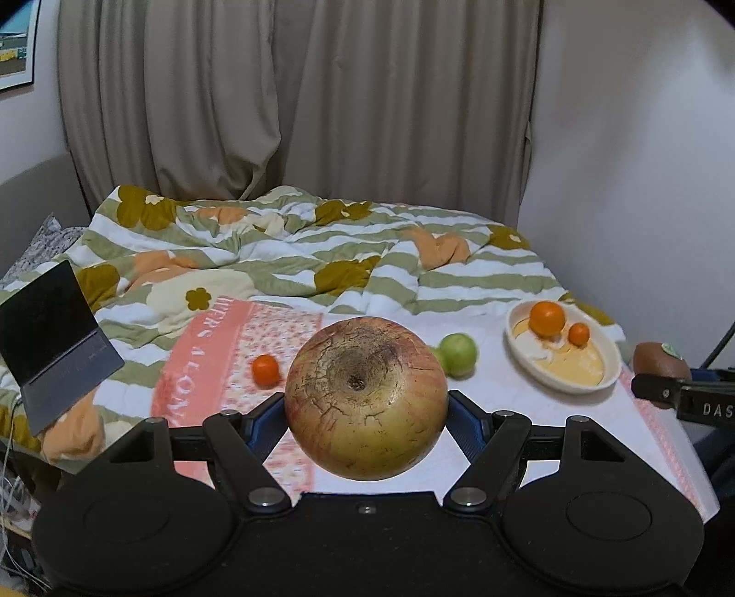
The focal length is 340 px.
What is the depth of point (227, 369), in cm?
40.2
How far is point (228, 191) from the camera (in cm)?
134.3
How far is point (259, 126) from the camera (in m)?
1.148
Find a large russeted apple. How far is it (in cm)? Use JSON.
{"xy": [365, 399], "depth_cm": 12.1}
